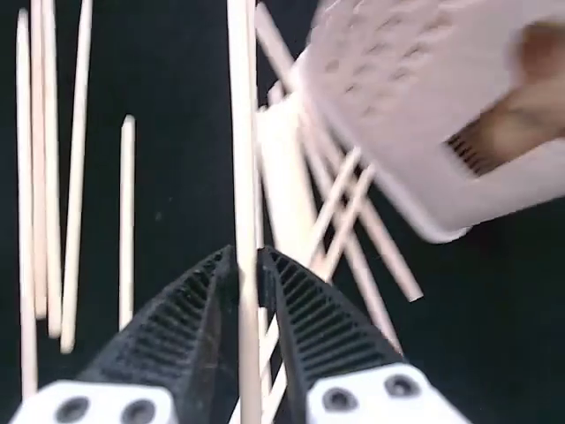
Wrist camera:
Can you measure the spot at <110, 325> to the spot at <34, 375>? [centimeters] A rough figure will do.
4 cm or so.

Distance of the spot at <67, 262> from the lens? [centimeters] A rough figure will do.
20 cm, roughly.

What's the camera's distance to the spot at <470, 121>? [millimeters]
It's roughly 163 mm from the lens.

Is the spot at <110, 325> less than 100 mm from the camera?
no

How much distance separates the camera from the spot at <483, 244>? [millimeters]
Close to 231 mm.

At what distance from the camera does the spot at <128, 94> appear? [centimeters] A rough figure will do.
Roughly 23 cm.

